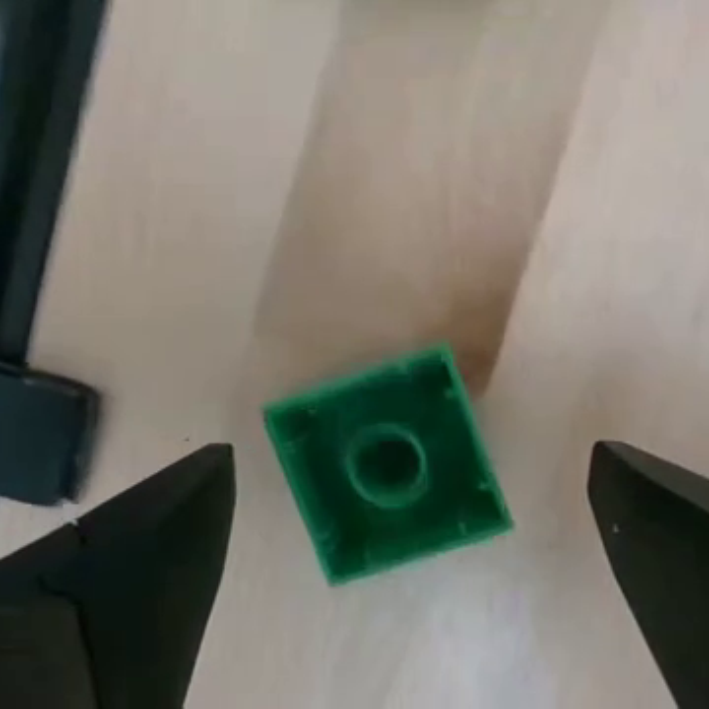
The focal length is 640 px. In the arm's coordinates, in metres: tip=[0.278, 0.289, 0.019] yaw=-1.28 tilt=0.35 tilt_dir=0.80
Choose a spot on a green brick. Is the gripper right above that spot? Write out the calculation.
Green brick: pixel (375, 436)
Where the gripper would land: (411, 462)
Offset right in the picture ≈ -0.007 m
Offset up in the picture ≈ 0.004 m
Picture right, in the arm's axes = (cos(yaw), sin(yaw)) = (cos(-1.28), sin(-1.28)) = (0.287, -0.958)
Picture up, in the arm's axes = (-sin(yaw), cos(yaw)) = (0.958, 0.287)
Move = offset right × picture right + offset up × picture up = -0.007 × (0.287, -0.958) + 0.004 × (0.958, 0.287) = (0.002, 0.008) m
Goal = tip + move = (0.278, 0.289) + (0.002, 0.008) = (0.280, 0.297) m
Length of the move = √(0.002² + 0.008²) = 0.008 m
Lined up (within 0.02 m)? 0.008 < 0.02, so yes
